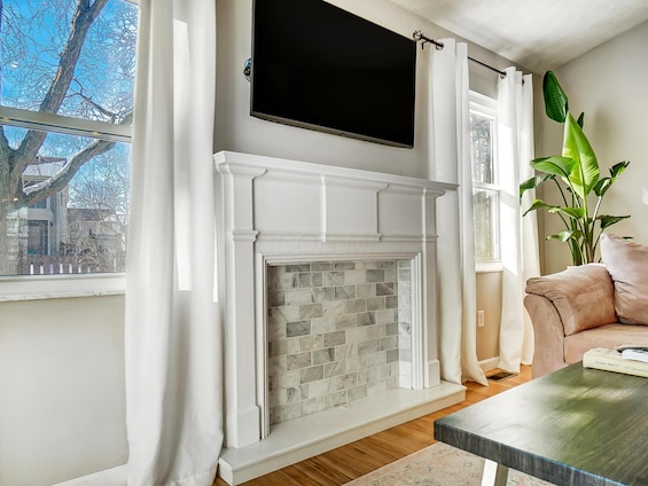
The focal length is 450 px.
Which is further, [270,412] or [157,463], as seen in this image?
[270,412]

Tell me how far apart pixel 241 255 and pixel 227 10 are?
3.76 feet

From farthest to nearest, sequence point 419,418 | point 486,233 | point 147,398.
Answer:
point 486,233 → point 419,418 → point 147,398

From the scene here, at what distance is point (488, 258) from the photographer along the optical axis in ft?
11.7

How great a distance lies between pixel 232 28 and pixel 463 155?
5.65 ft

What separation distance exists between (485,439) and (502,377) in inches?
93.2

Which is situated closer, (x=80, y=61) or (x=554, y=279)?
(x=80, y=61)

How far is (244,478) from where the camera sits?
5.93ft

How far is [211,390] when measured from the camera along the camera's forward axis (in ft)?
6.06

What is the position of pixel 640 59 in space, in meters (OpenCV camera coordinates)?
(2.52, -1.46, 3.58)

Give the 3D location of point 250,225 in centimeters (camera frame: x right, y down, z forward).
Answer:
(-32, -8, 197)

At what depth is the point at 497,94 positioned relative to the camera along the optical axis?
11.8 feet

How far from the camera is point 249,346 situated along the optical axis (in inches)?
77.1

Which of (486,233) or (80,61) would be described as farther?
(486,233)

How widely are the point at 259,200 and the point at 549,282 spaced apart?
1.62 metres

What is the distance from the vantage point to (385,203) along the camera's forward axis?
250cm

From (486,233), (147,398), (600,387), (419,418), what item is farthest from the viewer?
(486,233)

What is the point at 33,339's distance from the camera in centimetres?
160

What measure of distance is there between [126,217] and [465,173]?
7.13 feet

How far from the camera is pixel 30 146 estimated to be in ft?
5.41

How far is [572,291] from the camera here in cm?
239

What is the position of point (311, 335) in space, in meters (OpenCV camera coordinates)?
(-0.06, 0.47, 2.31)

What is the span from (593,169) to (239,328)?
2.85 meters
